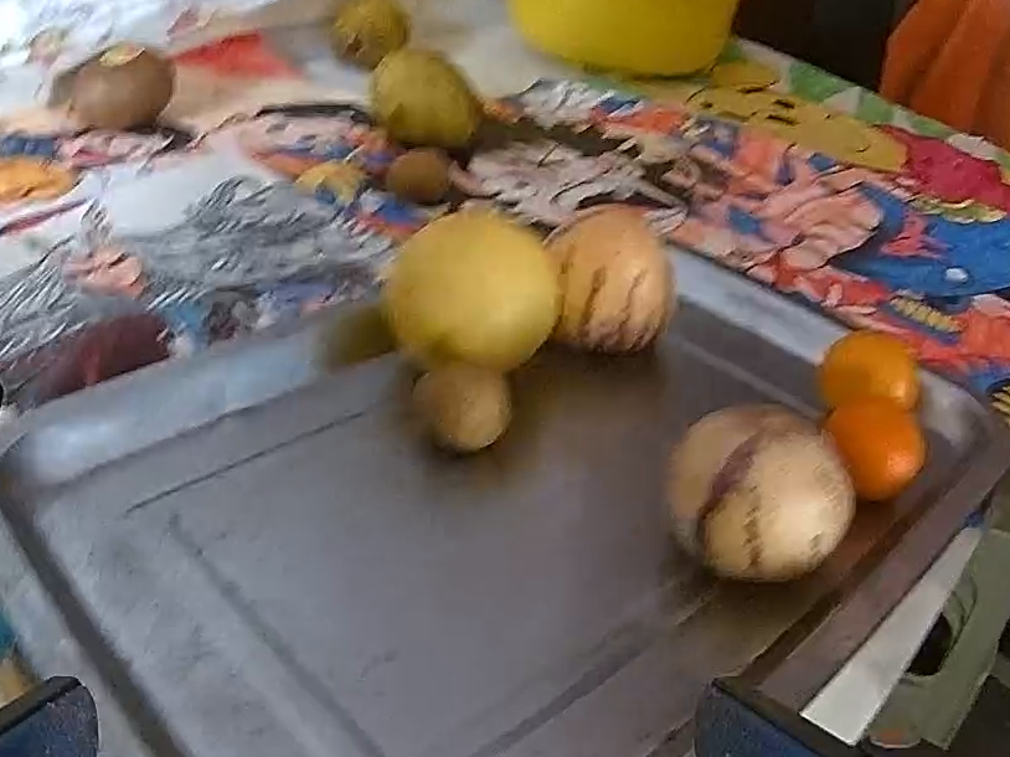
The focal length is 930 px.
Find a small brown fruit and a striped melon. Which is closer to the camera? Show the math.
Small brown fruit: pixel (460, 403), depth: about 27.0 cm
Striped melon: pixel (613, 284), depth: about 30.4 cm
Depths: 27.0 < 30.4
Closer: small brown fruit
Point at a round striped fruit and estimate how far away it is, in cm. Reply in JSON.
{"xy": [758, 492], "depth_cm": 21.5}
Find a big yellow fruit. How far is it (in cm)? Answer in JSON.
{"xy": [472, 288], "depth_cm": 28.0}
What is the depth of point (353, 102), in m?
0.55
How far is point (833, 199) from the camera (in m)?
0.45
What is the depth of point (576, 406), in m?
0.30
